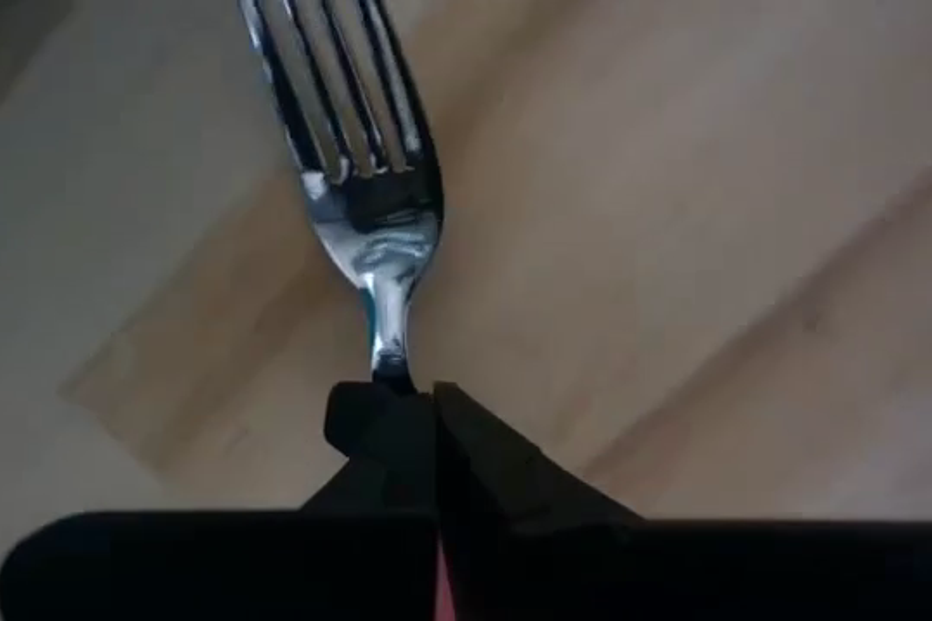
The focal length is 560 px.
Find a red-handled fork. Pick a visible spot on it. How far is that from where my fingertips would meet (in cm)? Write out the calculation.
Where the fingertips would meet: at (443, 414), depth ≈ 11.0 cm
Red-handled fork: at (358, 165), depth ≈ 10.4 cm
Ahead = object depth − fingertip depth = 10.4 − 11.0 = -0.6 cm
Right of the fingertips ≈ -1.6 cm
Down from the fingertips ≈ -4.7 cm
Total distance = √(ahead² + right² + down²) = √((-0.6)² + (-1.6)² + (-4.7)²) = 5.0 cm
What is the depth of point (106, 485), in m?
0.12
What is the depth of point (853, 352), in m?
0.12
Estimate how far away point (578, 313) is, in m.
0.12
